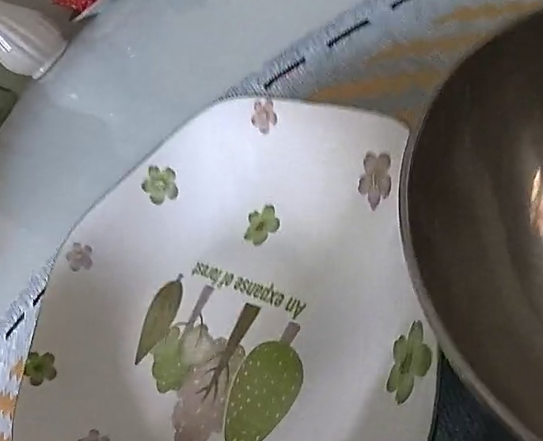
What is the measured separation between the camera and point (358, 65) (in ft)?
0.75

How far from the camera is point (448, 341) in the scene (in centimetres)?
7.2

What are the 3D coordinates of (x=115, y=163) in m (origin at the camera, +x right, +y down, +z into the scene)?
(-0.105, -0.043, 0.322)

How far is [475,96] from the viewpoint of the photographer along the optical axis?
0.326 feet

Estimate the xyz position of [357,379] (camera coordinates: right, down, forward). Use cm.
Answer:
(2.5, 4.5, 13.2)

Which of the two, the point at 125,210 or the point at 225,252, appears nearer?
the point at 225,252

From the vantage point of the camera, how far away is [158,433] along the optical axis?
0.556 feet

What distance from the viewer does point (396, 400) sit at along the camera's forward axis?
0.11 meters

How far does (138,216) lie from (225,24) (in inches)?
7.65

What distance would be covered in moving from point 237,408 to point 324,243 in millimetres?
64

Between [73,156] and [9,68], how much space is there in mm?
393

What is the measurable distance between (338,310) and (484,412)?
55 mm

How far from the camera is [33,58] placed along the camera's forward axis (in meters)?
0.63

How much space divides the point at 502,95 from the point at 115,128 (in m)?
0.31

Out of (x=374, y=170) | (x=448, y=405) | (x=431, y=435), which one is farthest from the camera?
(x=374, y=170)

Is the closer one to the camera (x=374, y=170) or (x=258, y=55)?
(x=374, y=170)

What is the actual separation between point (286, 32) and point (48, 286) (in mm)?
197

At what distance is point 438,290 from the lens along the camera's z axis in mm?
79

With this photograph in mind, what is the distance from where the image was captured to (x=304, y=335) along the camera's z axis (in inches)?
6.07

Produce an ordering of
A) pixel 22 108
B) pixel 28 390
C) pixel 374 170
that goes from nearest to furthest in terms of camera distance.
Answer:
1. pixel 374 170
2. pixel 28 390
3. pixel 22 108

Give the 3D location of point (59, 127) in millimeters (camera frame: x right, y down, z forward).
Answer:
(-207, -105, 453)

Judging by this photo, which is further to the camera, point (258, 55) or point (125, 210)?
point (258, 55)

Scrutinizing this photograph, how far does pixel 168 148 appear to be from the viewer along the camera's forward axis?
218 millimetres
